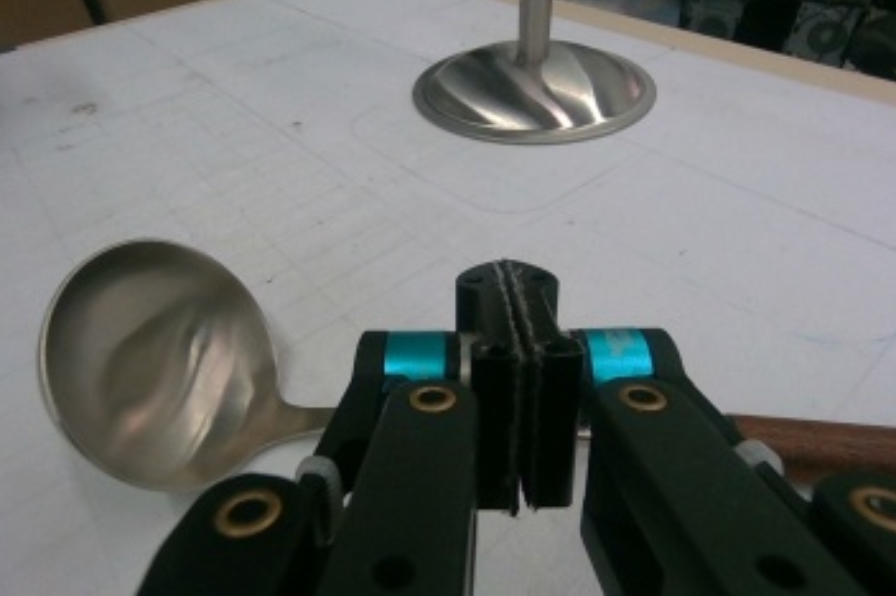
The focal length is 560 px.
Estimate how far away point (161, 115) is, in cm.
34.8
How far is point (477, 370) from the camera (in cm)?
7.5
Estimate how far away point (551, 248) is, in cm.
22.3
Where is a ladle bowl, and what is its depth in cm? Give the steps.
Pixel: (166, 406)
Endpoints: (69, 438), (259, 305)
Span in pixels = √((259 - 69)² + (438 - 305)²) = 232 px
Actual span ≈ 6.5 cm
Depth = focal length · actual span / span in pixels = 560 · 6.5 / 232 = 15.7 cm
